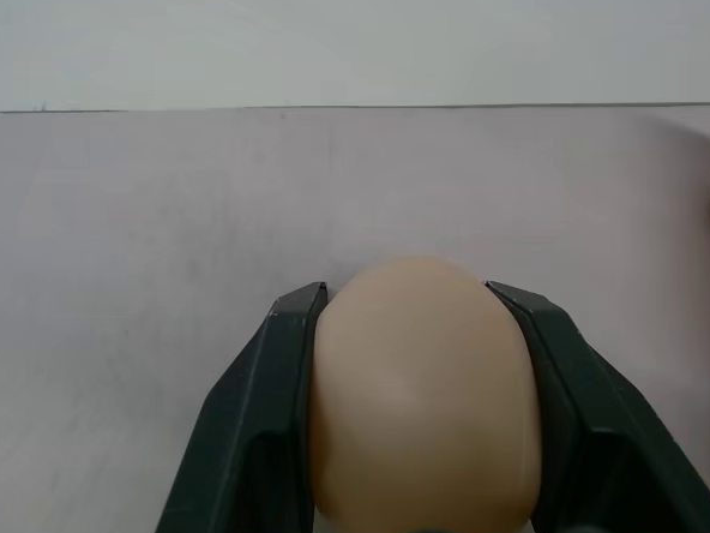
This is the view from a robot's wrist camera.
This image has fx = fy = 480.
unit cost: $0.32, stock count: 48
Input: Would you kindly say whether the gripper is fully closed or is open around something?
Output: The gripper is not fully closed, as its fingers are apart with an object between them.
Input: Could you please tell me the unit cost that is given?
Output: The unit cost given is $0.32.
Input: which of the surface at (x=262, y=256) and the surface at (x=449, y=448) does the camera see from farther away
Output: the surface at (x=262, y=256)
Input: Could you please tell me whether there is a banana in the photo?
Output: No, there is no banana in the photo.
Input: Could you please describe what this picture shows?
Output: A smooth, light brown, egg-like object sits between two dark gripper fingers, with a plain pale surface behind it.
